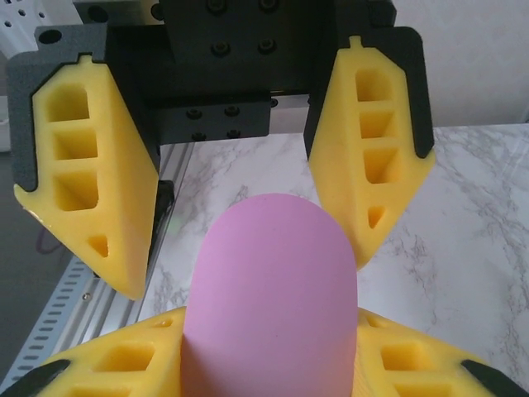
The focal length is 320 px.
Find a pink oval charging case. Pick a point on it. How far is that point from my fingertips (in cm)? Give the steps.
Where the fingertips would meet: at (269, 321), depth: about 9.4 cm
Pink oval charging case: at (273, 312), depth: about 7.0 cm
Forward = object depth - fingertip depth = 7.0 - 9.4 = -2.4 cm
Right of the fingertips: about 0.1 cm
Down from the fingertips: about -1.1 cm
Total distance = sqrt(forward^2 + right^2 + down^2) = sqrt((-2.4)^2 + 0.1^2 + (-1.1)^2) = 2.6 cm
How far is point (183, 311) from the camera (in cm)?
8.5
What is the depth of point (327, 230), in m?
0.08
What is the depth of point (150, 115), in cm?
13.1
